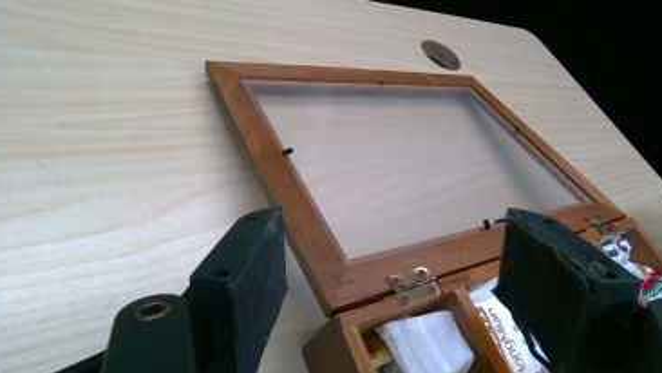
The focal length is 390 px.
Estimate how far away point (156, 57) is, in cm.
25.9
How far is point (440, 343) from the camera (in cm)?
17.4
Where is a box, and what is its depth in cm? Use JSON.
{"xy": [397, 158], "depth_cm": 30.2}
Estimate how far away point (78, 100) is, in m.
0.22
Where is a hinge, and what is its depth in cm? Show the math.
Pixel: (413, 285)
Opposite edges: (410, 271), (418, 301)
Apparent size = sqrt((418 - 410)^2 + (301 - 271)^2) = 31 px
True size ≈ 1.4 cm
Depth = focal length * true size / apparent size = 390 * 1.4 / 31 = 17.6 cm
